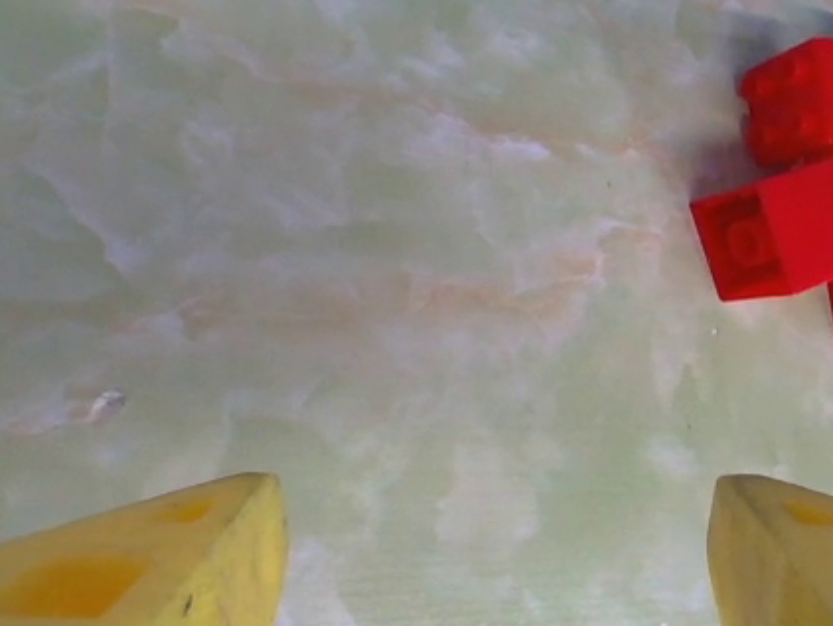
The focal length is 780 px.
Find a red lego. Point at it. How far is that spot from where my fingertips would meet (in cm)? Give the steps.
Where the fingertips would meet: at (496, 465), depth ≈ 9.5 cm
Red lego: at (810, 95), depth ≈ 22.1 cm
Forward = object depth − fingertip depth = 22.1 − 9.5 = 12.6 cm
Right of the fingertips ≈ 9.1 cm
Down from the fingertips ≈ -6.6 cm
Total distance = √(forward² + right² + down²) = √(12.6² + 9.1² + (-6.6)²) = 16.9 cm
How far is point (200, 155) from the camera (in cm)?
18.8
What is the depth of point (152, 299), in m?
0.180
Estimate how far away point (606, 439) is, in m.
0.213
